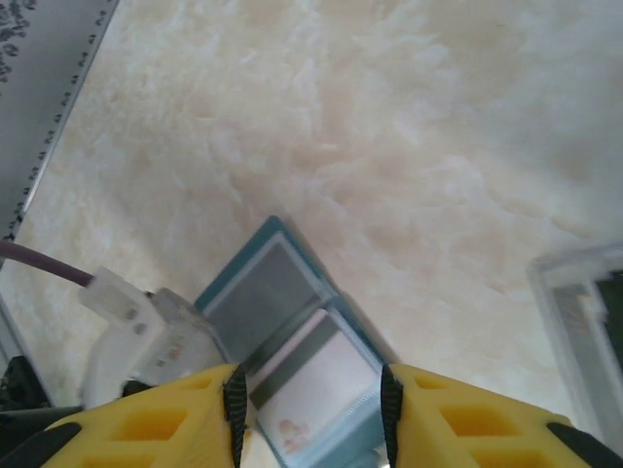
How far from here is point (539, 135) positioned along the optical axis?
0.664ft

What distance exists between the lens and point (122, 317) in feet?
0.660

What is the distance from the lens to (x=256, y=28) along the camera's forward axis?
315mm

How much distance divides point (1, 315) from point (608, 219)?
626 mm

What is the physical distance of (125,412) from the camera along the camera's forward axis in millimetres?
67

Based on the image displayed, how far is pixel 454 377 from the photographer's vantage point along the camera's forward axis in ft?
0.691

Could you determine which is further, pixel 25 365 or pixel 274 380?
pixel 25 365

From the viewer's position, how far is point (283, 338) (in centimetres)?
25.6

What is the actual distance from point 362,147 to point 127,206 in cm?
25.0

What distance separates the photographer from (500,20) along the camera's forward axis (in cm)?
21.9

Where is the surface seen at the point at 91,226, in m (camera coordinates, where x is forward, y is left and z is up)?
(0.402, 0.232, 0.012)

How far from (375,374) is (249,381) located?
0.093 metres

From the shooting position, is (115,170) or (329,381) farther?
(115,170)

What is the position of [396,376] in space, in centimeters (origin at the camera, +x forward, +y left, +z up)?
(8.1, -1.8, -2.9)

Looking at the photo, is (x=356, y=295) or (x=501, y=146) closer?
(x=501, y=146)

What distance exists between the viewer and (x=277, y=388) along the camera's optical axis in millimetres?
254

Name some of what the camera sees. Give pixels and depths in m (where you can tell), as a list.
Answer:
- clear box [583,323]
- table [389,118]: 0.247 m

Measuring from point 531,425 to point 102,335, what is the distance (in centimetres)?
21.4
